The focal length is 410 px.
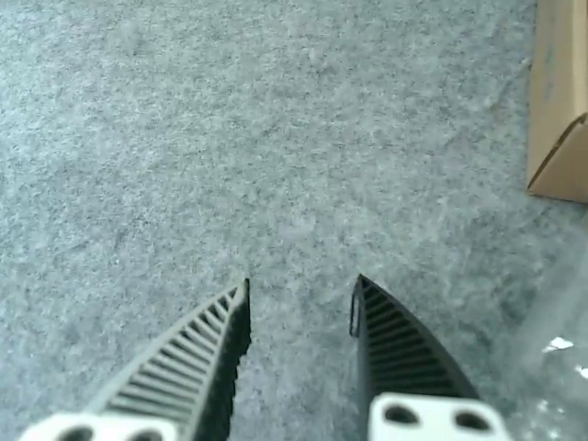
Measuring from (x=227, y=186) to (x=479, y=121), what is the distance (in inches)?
5.41

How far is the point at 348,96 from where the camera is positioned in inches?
9.42

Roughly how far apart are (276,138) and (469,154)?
102mm

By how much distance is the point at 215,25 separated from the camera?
0.286 metres

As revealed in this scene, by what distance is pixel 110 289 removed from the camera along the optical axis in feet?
0.666

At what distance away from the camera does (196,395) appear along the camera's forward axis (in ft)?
0.273

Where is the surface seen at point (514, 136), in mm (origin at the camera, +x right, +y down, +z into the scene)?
(113, -44, 212)

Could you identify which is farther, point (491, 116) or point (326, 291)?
point (491, 116)

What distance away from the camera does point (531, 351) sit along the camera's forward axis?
0.539ft

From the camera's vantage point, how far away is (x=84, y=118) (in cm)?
26.1

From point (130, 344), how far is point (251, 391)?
6.1 cm

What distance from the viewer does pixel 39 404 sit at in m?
0.181

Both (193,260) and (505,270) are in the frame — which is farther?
(193,260)

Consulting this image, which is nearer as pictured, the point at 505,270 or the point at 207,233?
the point at 505,270

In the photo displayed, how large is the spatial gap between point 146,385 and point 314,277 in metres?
0.112

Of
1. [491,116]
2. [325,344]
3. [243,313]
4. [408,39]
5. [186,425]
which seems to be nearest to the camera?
[186,425]

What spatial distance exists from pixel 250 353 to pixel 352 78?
0.165 metres

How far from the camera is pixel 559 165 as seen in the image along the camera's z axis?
6.74 inches

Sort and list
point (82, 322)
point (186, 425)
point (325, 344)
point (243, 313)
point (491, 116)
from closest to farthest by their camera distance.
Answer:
point (186, 425), point (243, 313), point (325, 344), point (82, 322), point (491, 116)

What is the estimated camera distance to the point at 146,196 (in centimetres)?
22.6

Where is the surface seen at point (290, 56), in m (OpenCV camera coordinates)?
(-0.001, -0.105, 0.261)

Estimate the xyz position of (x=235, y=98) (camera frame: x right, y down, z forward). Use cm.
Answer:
(-3.5, -7.5, 25.1)

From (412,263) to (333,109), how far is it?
0.101 m
